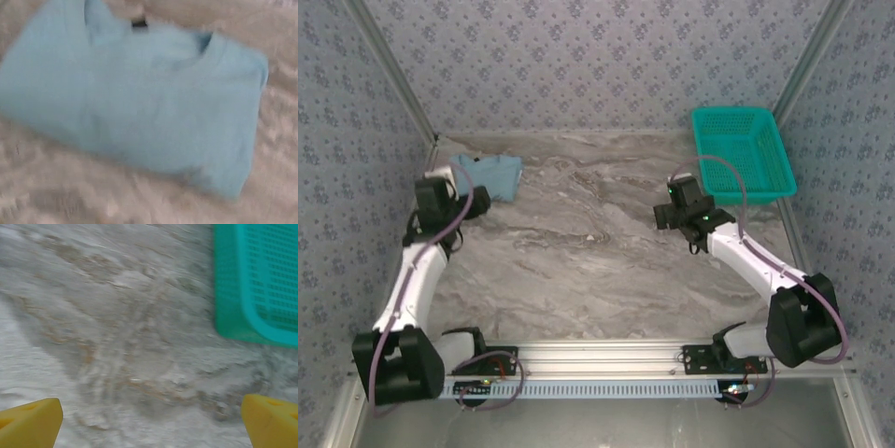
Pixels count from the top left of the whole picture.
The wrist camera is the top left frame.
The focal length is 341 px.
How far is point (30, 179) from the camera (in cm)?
29.4
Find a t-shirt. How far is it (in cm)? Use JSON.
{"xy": [134, 95], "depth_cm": 29.7}
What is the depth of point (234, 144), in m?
0.291
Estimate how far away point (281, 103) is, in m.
0.375
